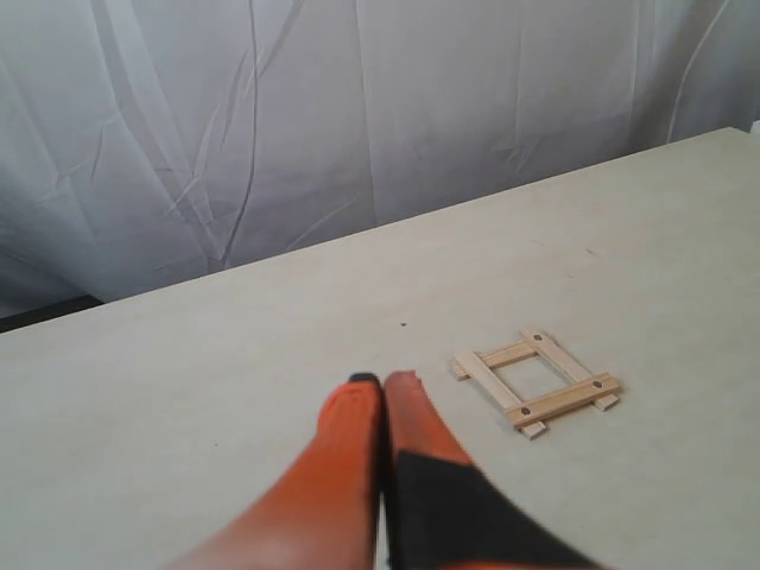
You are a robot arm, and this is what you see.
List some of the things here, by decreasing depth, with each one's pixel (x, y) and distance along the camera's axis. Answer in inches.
1. white plastic sheet: [145, 144]; 29.7 in
2. wooden square frame: [584, 387]; 20.9 in

